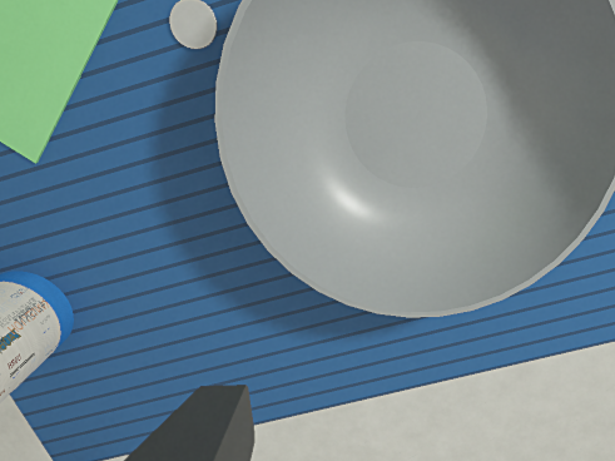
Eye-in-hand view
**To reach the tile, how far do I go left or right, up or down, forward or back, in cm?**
left by 17.8 cm, then up by 4.6 cm, then forward by 21.9 cm

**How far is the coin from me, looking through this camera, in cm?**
~25.8 cm

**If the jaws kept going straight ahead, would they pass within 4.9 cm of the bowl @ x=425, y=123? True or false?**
true

